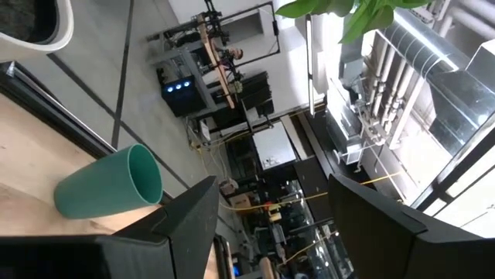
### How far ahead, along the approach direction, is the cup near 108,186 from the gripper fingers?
14.6 cm

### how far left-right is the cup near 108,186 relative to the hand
Left: 16.8 cm

